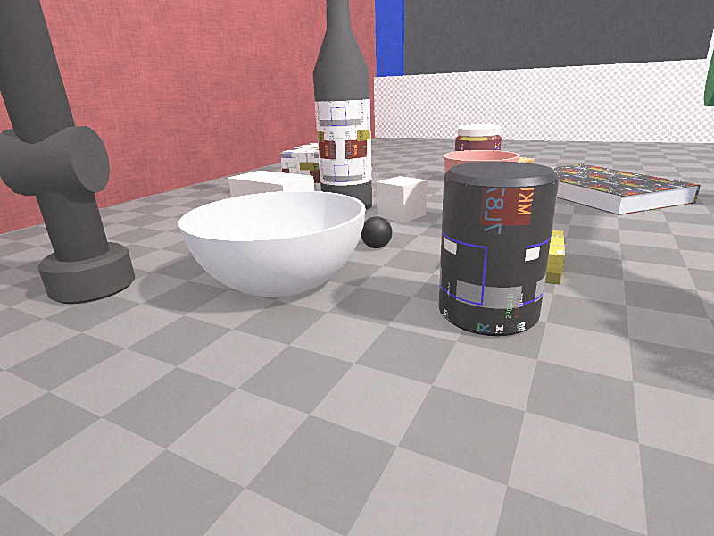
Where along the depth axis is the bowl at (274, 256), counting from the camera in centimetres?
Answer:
about 31.1cm
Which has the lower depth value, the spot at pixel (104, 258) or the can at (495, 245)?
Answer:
the can at (495, 245)
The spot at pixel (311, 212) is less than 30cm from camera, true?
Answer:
no
